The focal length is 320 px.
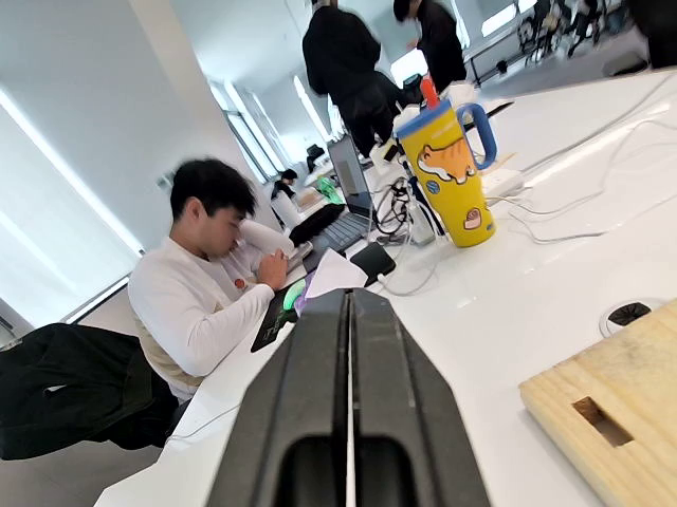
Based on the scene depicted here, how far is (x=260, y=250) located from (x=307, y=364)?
114.9 centimetres

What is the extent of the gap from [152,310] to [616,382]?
80.8cm

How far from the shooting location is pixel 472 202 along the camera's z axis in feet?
1.578

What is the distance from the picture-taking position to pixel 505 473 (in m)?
0.230

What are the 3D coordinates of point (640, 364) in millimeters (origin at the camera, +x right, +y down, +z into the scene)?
(191, 58, 207)

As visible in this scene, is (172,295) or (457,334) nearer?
(457,334)

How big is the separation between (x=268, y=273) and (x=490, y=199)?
584 millimetres

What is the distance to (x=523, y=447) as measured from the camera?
23.6 cm

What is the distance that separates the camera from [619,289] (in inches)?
11.75

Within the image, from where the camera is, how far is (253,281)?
3.686 ft

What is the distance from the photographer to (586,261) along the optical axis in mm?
350

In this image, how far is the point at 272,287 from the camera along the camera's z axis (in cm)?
86.1

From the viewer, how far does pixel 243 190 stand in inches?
36.20

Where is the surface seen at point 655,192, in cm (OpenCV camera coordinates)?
(36.4, -9.9, 37.4)

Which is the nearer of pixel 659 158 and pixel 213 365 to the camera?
pixel 659 158

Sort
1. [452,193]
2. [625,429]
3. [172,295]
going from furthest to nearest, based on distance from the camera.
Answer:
1. [172,295]
2. [452,193]
3. [625,429]

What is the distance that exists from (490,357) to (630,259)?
0.560 ft

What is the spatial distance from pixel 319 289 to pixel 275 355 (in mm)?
480

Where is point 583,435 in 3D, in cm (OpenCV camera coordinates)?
(14.6, 9.8, 19.6)

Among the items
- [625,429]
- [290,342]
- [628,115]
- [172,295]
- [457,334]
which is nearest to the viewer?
[290,342]

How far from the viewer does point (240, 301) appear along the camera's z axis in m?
0.781

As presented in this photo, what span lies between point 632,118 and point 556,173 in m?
0.172

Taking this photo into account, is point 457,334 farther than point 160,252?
No
